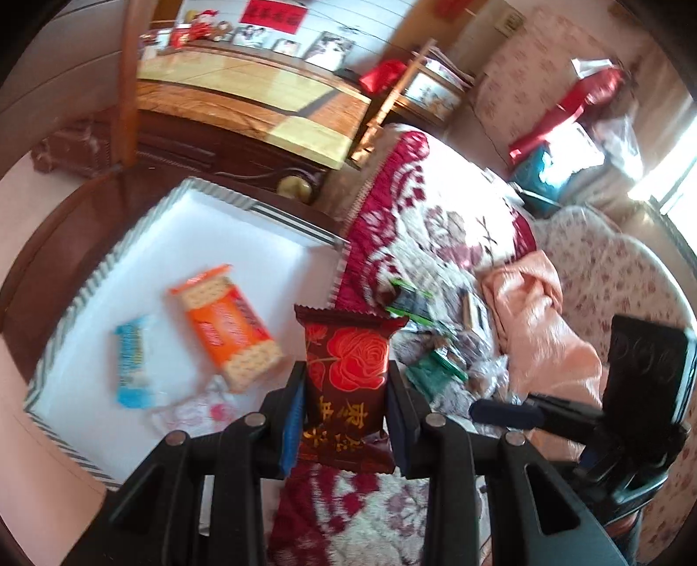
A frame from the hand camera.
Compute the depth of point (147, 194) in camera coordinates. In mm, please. 278 millimetres
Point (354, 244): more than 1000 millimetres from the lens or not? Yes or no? no
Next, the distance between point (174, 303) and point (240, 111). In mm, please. 482 millimetres
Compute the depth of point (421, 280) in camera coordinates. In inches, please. 16.6 inches
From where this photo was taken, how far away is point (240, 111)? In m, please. 0.475 metres
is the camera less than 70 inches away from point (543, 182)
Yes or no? yes
